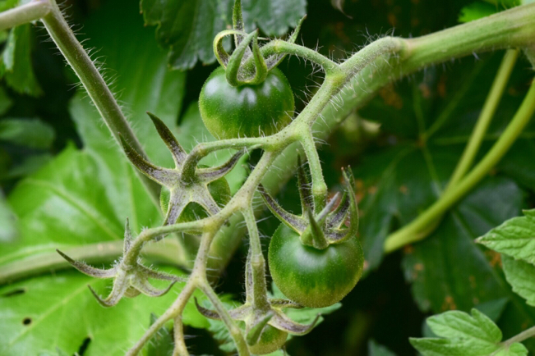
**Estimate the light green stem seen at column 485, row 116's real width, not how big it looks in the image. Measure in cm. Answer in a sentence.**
The width across the light green stem seen at column 485, row 116 works out to 0.4 cm.

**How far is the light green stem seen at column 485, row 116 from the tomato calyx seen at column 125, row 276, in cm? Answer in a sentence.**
The actual distance between the light green stem seen at column 485, row 116 and the tomato calyx seen at column 125, row 276 is close to 14.3 cm.

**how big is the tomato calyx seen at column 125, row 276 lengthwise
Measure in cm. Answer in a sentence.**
The actual length of the tomato calyx seen at column 125, row 276 is close to 2.6 cm.

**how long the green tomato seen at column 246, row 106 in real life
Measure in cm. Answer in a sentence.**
The physical length of the green tomato seen at column 246, row 106 comes to roughly 2.0 cm.

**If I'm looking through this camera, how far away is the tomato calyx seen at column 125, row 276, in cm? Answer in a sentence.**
The distance from the camera to the tomato calyx seen at column 125, row 276 is 15.0 cm.

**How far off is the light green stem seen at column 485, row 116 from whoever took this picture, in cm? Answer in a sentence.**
Measured from the camera, the light green stem seen at column 485, row 116 is 24.7 cm away.

